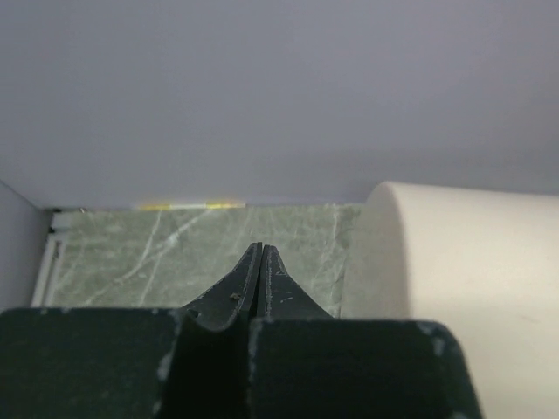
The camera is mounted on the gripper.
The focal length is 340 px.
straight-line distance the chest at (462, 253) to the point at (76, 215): 17.7 in
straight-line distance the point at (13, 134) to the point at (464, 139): 17.8 in
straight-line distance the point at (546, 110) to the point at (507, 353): 10.9 in
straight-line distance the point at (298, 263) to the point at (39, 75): 12.2 in
